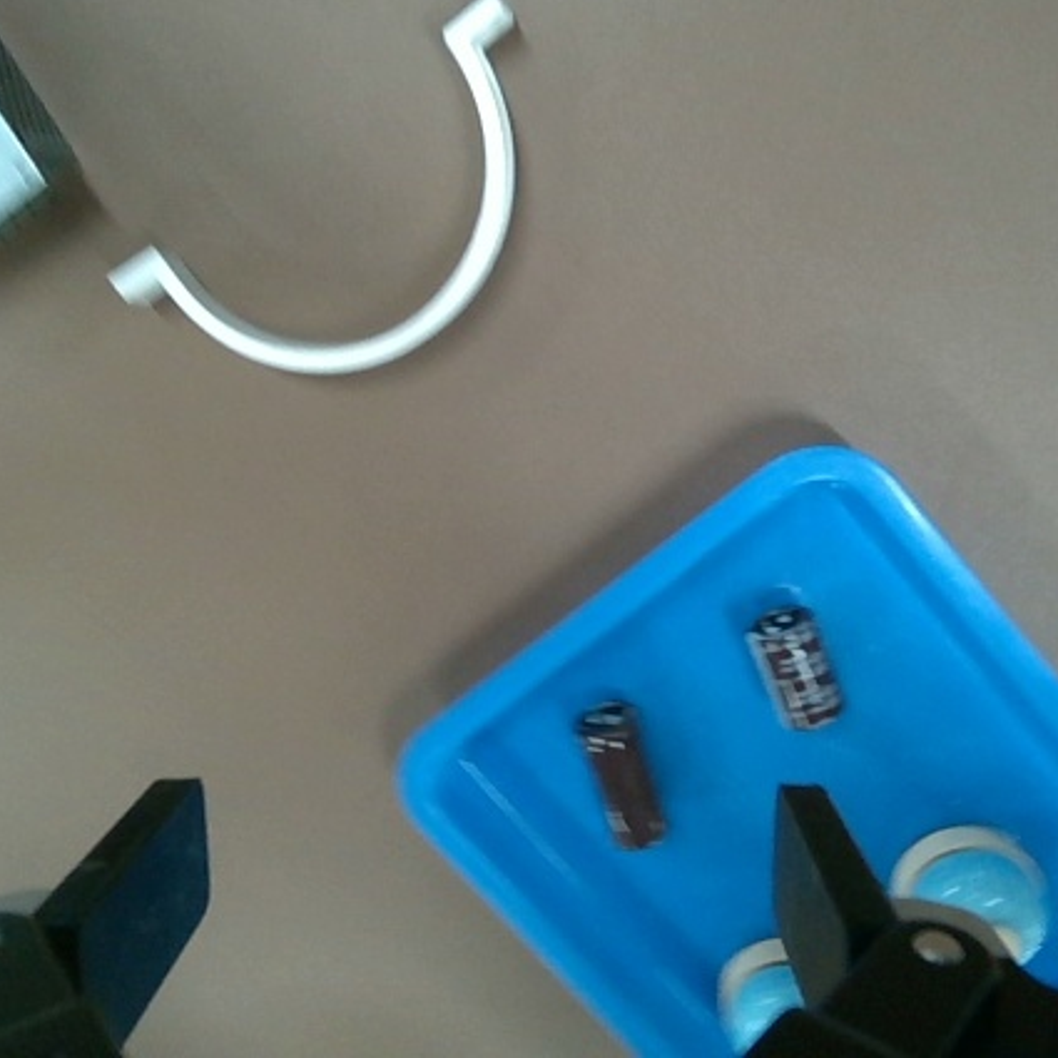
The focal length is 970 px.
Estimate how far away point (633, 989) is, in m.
0.47
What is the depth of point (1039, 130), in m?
0.38
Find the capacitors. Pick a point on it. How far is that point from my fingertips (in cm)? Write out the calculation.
Where the fingertips would meet: at (490, 835), depth ≈ 16.4 cm
Capacitors: at (621, 772), depth ≈ 42.9 cm
Forward = object depth - fingertip depth = 42.9 - 16.4 = 26.5 cm
Right of the fingertips ≈ 4.2 cm
Down from the fingertips ≈ 7.2 cm
Total distance = √(forward² + right² + down²) = √(26.5² + 4.2² + 7.2²) = 27.8 cm
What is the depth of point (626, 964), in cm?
47.4
